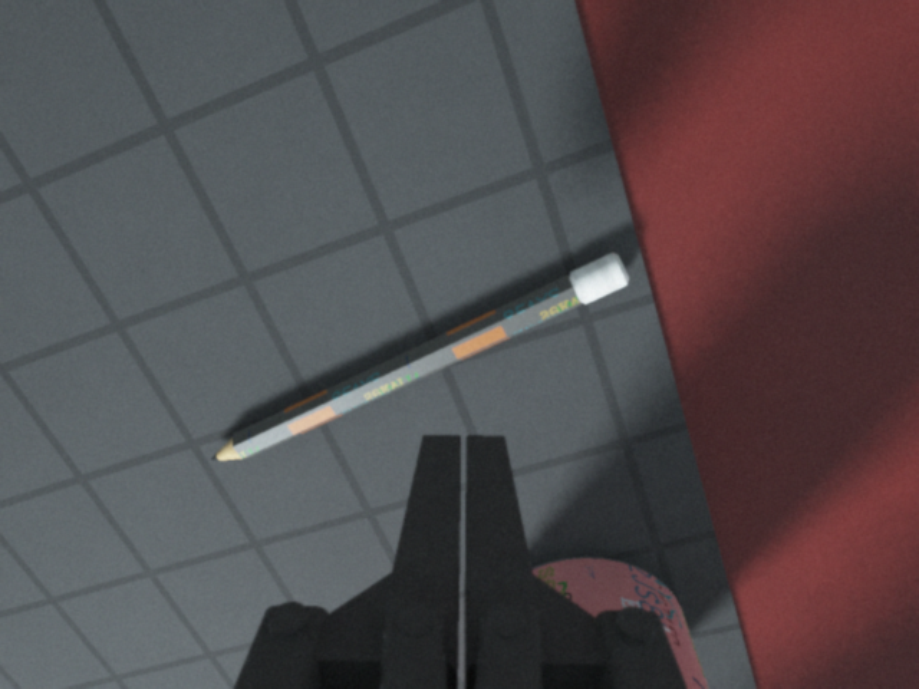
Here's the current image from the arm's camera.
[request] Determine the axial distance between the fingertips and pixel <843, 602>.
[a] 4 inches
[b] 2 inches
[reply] b
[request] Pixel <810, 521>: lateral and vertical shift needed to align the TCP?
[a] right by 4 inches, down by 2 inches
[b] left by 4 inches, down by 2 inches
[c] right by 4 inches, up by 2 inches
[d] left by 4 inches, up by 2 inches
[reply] a
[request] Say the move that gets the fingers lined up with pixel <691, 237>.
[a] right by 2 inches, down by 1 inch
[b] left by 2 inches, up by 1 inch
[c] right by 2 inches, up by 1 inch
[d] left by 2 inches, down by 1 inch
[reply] c
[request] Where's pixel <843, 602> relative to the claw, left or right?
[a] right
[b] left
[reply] a
